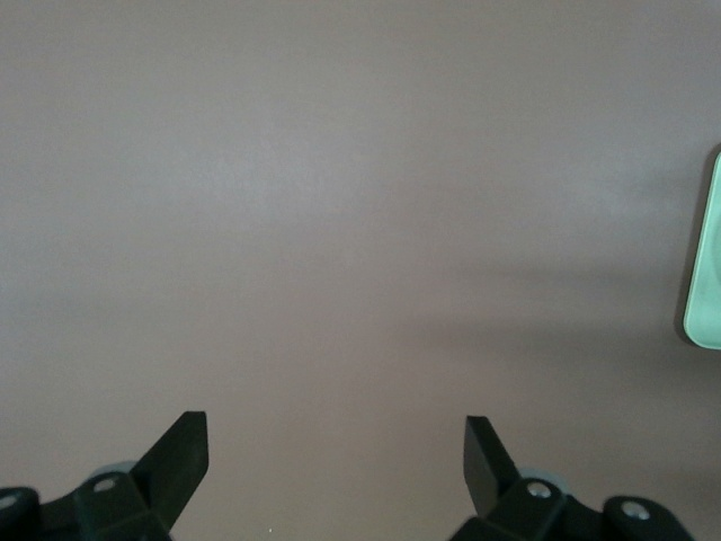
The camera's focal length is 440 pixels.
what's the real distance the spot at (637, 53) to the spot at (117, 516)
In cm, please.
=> Approx. 66.8 centimeters.
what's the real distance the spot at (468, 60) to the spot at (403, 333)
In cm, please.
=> Approx. 36.1 centimeters.
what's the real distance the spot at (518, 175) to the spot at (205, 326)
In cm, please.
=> Approx. 47.2 centimeters.
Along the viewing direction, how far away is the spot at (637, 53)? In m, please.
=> Approx. 0.530 meters.
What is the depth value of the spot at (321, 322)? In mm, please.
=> Approx. 605 millimeters.
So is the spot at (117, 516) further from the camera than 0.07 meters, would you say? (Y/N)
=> Y.
